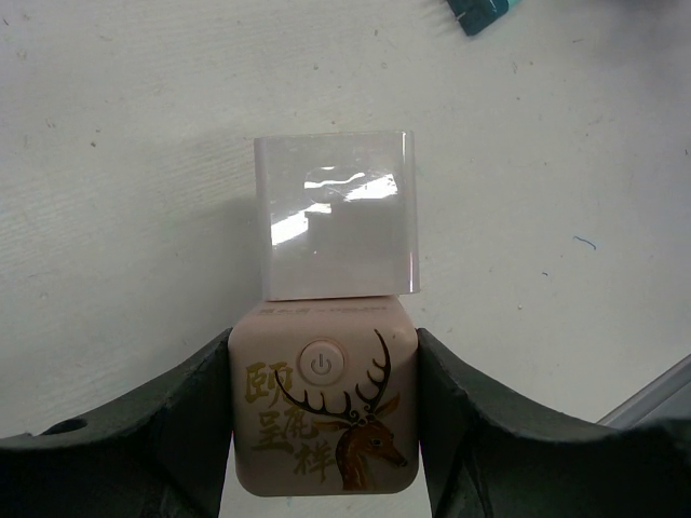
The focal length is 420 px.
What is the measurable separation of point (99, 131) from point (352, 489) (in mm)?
188

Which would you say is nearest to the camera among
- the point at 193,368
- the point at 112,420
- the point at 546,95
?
the point at 112,420

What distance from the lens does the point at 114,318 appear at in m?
0.199

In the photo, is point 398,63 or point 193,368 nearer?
point 193,368

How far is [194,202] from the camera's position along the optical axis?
0.210m

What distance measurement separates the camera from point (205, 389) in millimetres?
99

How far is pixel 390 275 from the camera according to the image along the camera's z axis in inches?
5.40

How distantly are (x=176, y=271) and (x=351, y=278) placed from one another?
0.113m

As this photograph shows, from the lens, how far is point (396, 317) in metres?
0.122

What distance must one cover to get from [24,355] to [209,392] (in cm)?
14.1

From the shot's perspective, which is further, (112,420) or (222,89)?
(222,89)

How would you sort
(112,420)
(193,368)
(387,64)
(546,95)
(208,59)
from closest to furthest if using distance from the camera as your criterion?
1. (112,420)
2. (193,368)
3. (208,59)
4. (387,64)
5. (546,95)

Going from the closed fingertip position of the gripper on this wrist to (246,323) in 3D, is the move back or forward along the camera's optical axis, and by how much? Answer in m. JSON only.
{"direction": "back", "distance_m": 0.026}

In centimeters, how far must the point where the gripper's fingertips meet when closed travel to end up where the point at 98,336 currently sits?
12.2

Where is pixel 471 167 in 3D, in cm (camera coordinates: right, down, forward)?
(7.6, -6.1, 26.9)

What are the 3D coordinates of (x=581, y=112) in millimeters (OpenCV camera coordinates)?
(165, -108, 301)

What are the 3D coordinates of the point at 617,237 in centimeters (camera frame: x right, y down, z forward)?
(20.2, -1.9, 31.9)

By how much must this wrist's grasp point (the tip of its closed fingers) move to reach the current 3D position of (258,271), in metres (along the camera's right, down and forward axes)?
(-0.041, -0.020, 0.074)

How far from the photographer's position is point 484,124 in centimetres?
27.1

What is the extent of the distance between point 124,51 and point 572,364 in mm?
340

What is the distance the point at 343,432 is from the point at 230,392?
3.4 centimetres

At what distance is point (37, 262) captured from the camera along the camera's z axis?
0.614 feet

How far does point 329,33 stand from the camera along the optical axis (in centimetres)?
23.2

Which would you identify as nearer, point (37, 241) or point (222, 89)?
point (37, 241)

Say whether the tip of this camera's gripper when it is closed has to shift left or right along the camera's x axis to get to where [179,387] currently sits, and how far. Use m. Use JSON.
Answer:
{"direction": "left", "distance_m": 0.029}

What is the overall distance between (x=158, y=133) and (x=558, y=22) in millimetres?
275

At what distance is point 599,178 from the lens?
31.0cm
